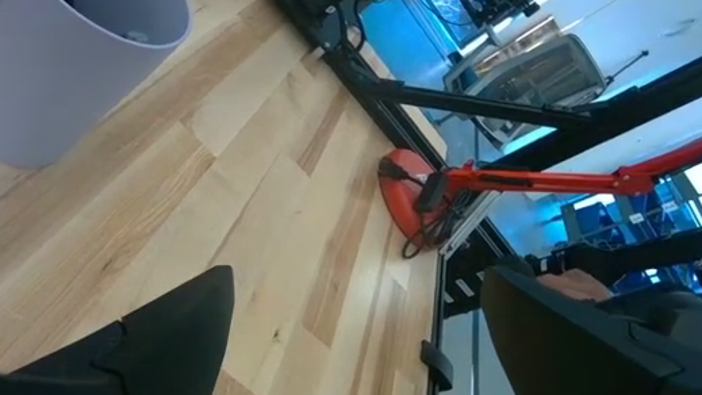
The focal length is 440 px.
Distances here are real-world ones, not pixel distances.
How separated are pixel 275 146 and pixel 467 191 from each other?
0.28 metres

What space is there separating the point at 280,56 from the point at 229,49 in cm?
8.7

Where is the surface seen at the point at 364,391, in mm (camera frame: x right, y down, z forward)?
(12, 173, 388)

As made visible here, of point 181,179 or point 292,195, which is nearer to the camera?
point 181,179

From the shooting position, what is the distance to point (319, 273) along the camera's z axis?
1.351ft

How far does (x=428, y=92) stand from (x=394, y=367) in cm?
36.8

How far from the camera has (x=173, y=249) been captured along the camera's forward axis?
302mm

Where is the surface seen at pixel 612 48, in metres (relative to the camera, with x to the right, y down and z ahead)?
(2.367, -1.357, 4.102)

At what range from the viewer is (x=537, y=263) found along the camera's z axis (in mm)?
805

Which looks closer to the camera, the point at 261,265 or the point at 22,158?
the point at 22,158

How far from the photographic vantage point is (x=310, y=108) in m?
0.53

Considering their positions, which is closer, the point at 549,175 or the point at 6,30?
the point at 6,30

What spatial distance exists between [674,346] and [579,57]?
9.551 feet

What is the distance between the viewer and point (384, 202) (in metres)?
0.57

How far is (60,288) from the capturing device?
234 millimetres

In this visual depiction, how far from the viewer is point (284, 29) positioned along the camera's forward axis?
1.845 feet

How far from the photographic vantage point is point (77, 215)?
25.9 cm
